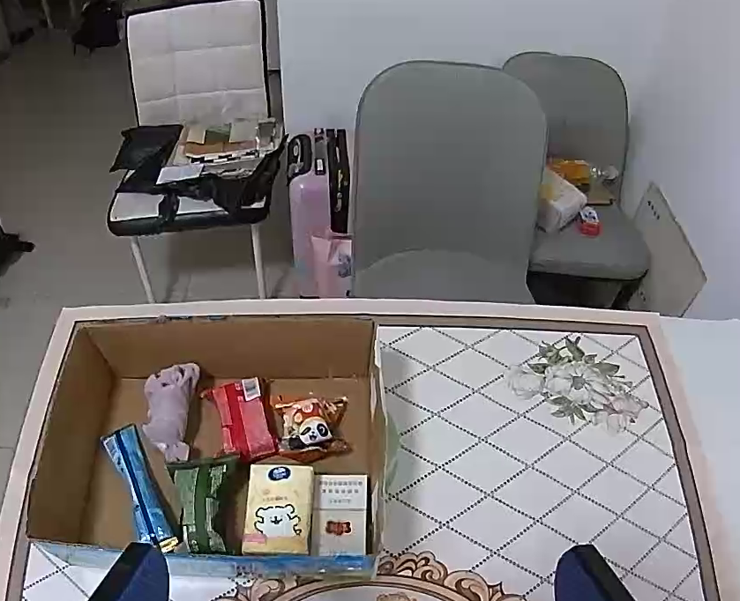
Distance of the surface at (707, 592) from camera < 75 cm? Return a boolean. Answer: true
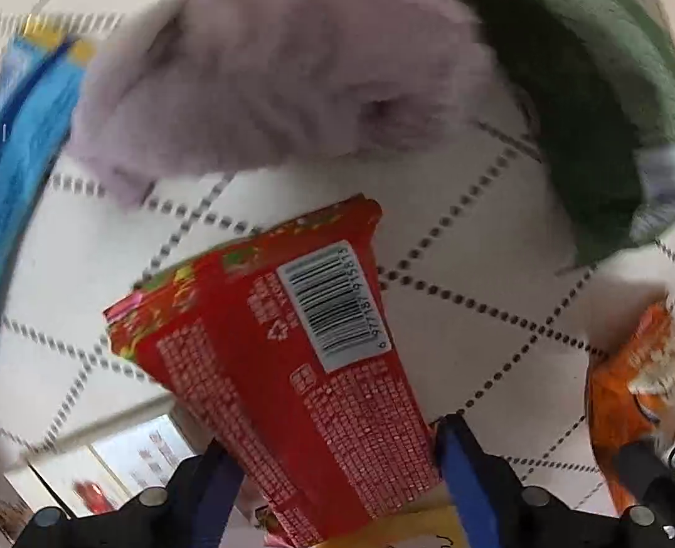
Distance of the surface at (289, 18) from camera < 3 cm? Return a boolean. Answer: false
